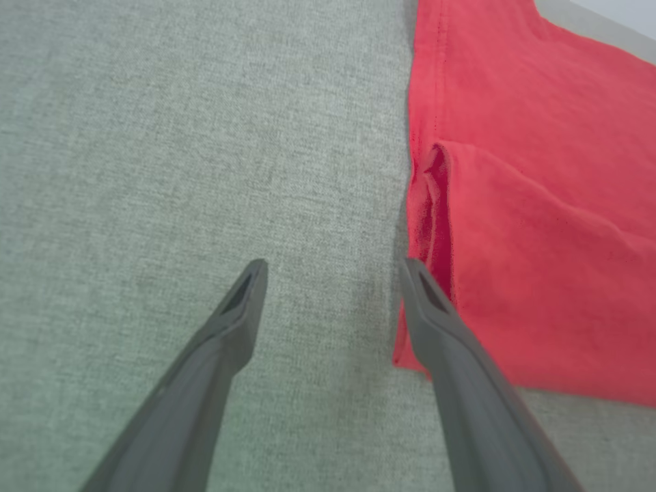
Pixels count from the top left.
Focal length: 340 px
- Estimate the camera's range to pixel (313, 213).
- about 13.2 centimeters
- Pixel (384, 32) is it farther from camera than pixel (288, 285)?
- yes
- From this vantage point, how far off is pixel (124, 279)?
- about 11.2 centimeters
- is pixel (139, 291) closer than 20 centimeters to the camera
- yes
